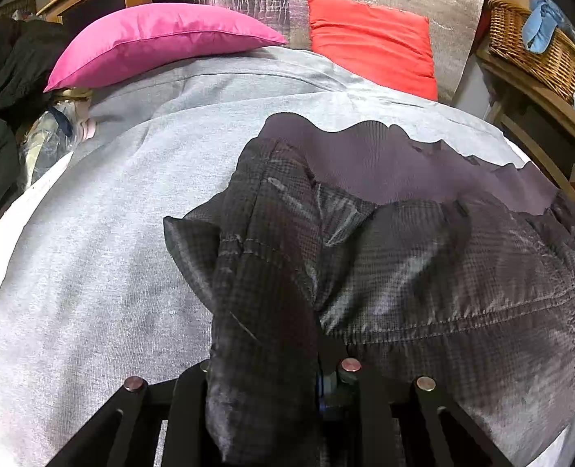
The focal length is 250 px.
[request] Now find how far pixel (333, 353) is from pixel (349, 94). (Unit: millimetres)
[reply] 462 mm
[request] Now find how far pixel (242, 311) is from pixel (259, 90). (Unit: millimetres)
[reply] 397 mm
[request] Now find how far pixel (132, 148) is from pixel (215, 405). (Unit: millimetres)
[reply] 343 mm
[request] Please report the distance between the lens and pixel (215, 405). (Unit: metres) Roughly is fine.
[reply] 0.06 m
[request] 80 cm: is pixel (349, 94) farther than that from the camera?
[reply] no
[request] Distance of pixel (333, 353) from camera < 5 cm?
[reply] no
